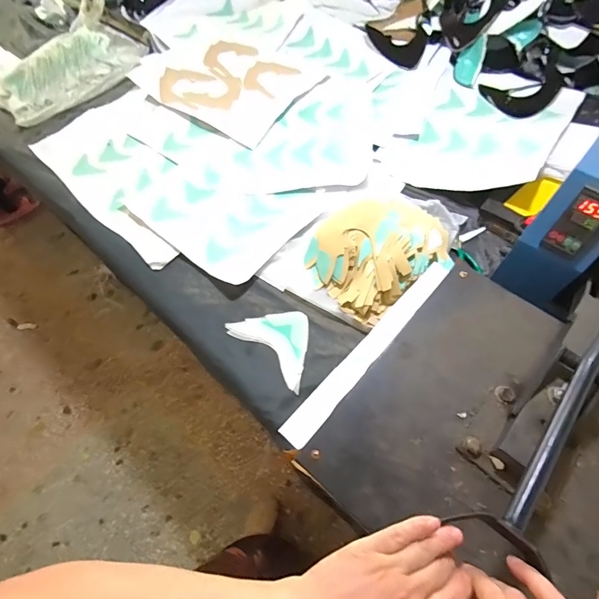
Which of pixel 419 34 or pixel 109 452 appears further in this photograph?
pixel 109 452

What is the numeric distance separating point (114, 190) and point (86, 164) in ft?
0.472

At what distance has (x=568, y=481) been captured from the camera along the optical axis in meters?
0.431

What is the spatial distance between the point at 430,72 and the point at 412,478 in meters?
1.122

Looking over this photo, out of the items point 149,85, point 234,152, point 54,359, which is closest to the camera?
point 234,152

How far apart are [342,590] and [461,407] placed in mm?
286

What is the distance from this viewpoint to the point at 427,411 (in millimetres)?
477

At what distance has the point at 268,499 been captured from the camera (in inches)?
48.80

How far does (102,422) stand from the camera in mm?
1434

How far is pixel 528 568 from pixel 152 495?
1.312 m

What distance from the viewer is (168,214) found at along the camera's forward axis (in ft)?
2.873

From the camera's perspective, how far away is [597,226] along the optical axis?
512mm

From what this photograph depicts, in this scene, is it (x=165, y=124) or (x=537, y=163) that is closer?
(x=537, y=163)

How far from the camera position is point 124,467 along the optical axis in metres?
1.346

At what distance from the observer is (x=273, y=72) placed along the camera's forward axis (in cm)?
114.1

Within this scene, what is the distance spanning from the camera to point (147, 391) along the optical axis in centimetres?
148.7

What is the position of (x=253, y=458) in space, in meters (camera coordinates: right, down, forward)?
(-0.170, 0.583, 1.335)

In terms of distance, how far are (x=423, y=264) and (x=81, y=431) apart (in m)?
1.437

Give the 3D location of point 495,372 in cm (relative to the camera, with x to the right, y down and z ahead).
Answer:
(27.0, 10.1, 50.1)

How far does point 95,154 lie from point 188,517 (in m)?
1.204

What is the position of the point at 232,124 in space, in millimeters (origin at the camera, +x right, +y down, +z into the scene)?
(-191, -500, 1038)

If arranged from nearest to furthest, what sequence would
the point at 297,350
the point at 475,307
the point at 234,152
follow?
the point at 475,307
the point at 297,350
the point at 234,152

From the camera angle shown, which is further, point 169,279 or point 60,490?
point 60,490
